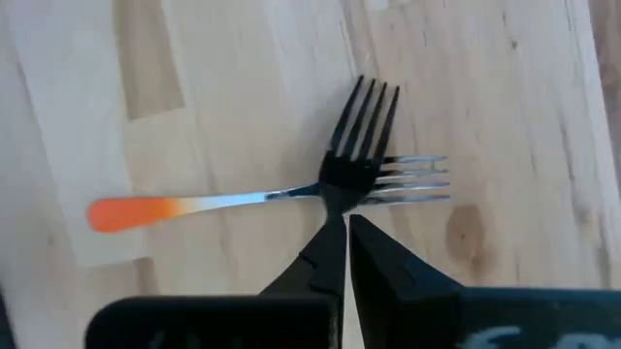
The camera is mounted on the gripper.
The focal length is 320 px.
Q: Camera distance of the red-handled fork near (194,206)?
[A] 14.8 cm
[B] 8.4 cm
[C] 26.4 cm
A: [A]
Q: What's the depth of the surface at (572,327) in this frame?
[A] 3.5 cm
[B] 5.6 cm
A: [A]
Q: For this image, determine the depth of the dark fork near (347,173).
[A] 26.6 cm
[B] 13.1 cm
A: [B]
